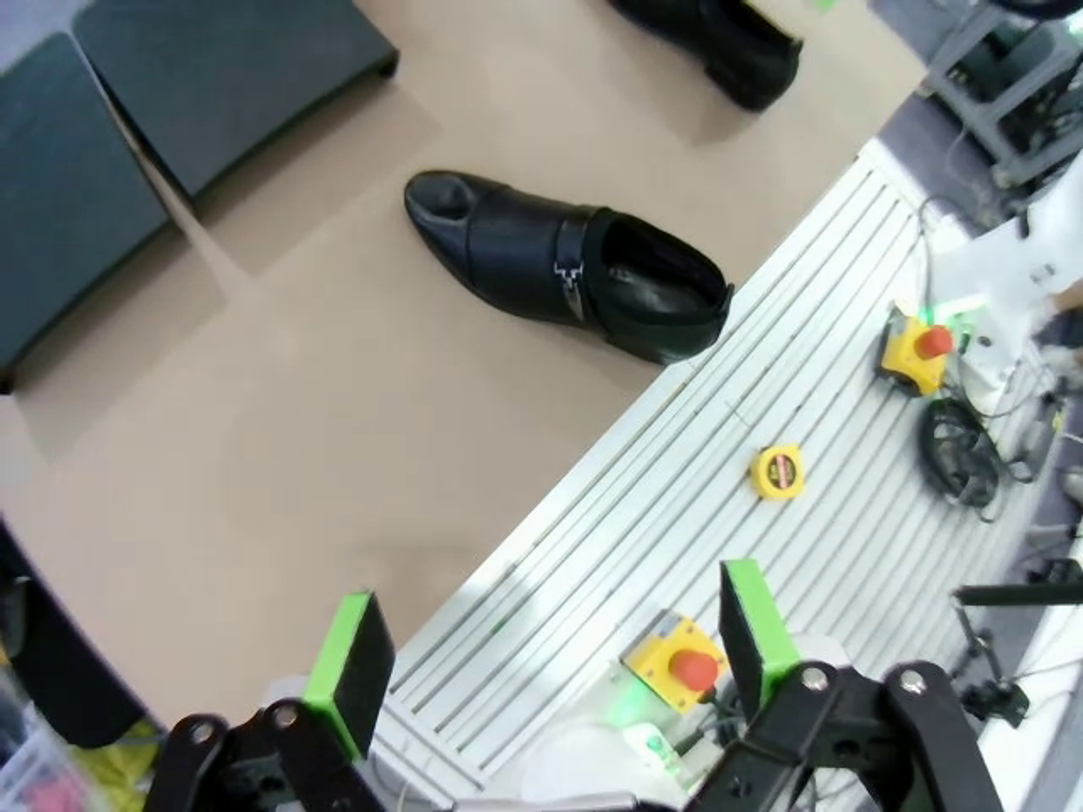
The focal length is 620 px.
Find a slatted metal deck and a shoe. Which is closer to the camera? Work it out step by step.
Slatted metal deck: pixel (863, 557), depth ≈ 67.7 cm
Shoe: pixel (596, 269), depth ≈ 42.5 cm
Depths: 42.5 < 67.7
Closer to the camera: shoe
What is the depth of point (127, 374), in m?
0.425
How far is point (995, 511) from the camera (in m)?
0.714
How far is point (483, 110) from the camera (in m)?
0.524
